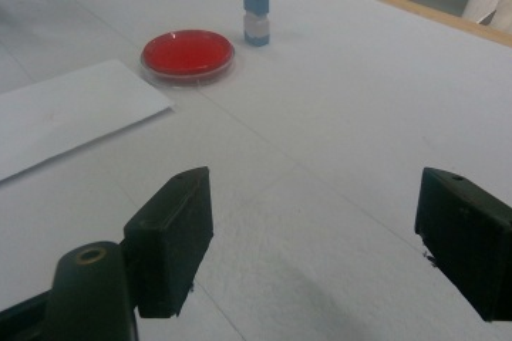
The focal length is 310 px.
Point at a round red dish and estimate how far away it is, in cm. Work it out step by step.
Pixel: (189, 53)
Opposite edges: (142, 53), (232, 53)
Size in the image = 232 - 142 = 90 px
True size ≈ 7.7 cm
Depth = focal length * true size / size in the image = 310 * 7.7 / 90 = 26.5 cm
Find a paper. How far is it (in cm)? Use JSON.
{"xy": [49, 117], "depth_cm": 22.4}
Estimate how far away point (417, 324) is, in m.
0.140
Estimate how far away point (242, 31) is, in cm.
33.3
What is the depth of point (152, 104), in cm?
23.8
